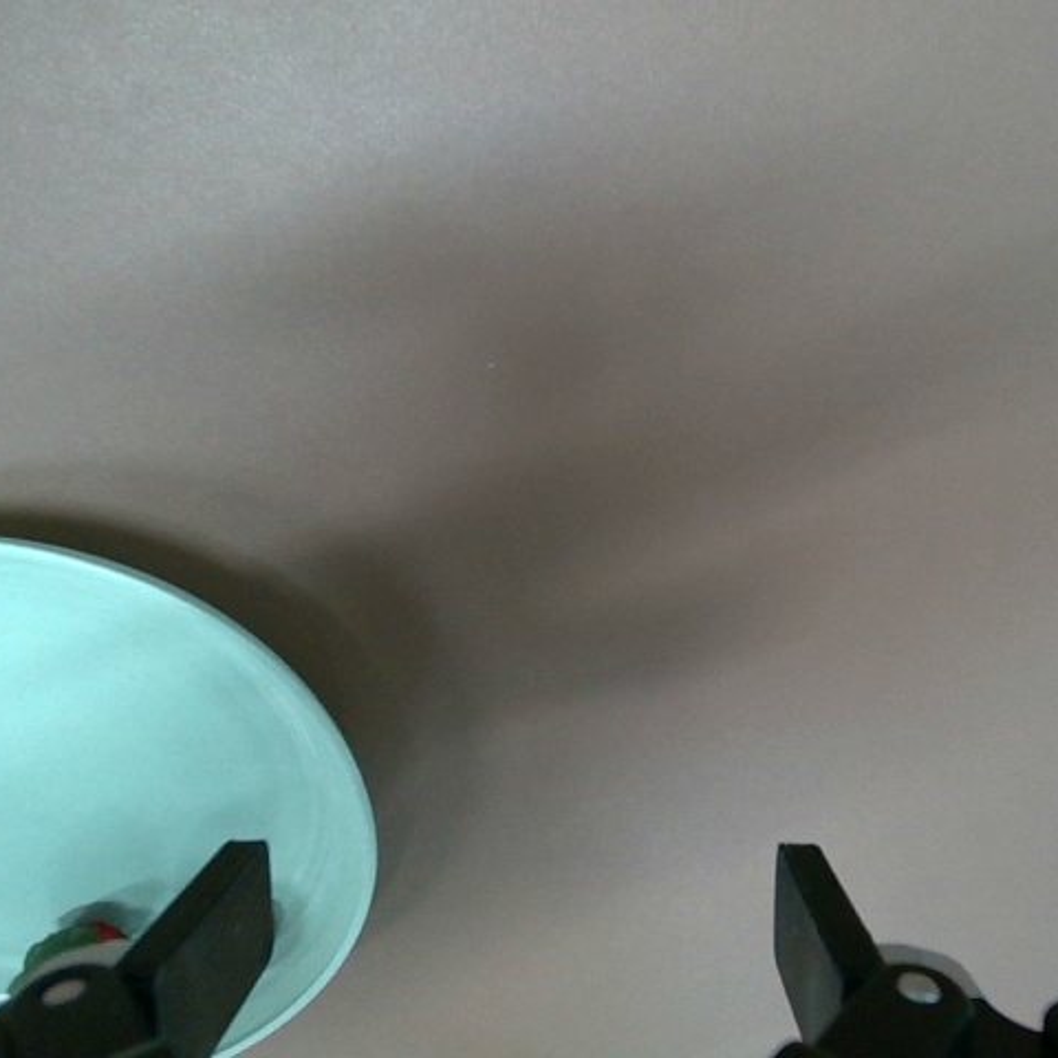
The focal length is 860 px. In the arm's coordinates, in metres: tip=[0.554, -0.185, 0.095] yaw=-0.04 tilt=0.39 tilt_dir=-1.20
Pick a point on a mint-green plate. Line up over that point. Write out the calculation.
Mint-green plate: at (69, 730)
Where the gripper would land: (489, 606)
Gap right in the image ≈ -0.122 m
Gap up in the image ≈ -0.025 m
Image right, in the arm's axes = (cos(yaw), sin(yaw)) = (cos(-0.04), sin(-0.04)) = (0.999, -0.040)
Image up, in the arm's axes = (-sin(yaw), cos(yaw)) = (0.040, 0.999)
Move = gap right × image right + gap up × image up = -0.122 × (0.999, -0.040) + (-0.025) × (0.040, 0.999) = (-0.123, -0.020) m
New position = tip + move = (0.554, -0.185) + (-0.123, -0.020) = (0.431, -0.205) m
Length of the move = √((-0.123)² + (-0.020)²) = 0.125 m
Already lined up (within 0.02 m)? 0.125 ≥ 0.02, so no
